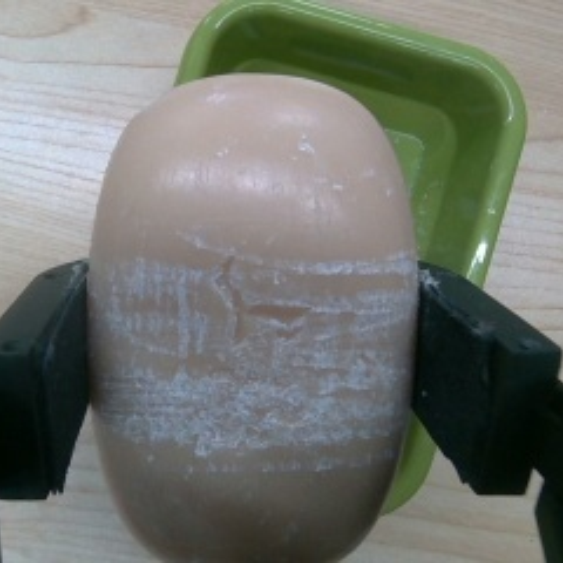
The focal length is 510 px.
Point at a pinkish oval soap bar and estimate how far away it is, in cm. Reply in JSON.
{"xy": [252, 306], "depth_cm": 7.1}
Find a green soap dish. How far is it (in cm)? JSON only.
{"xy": [458, 130], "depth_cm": 14.4}
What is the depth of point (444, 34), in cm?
16.6
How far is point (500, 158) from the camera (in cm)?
12.8
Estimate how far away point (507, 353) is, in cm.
6.7
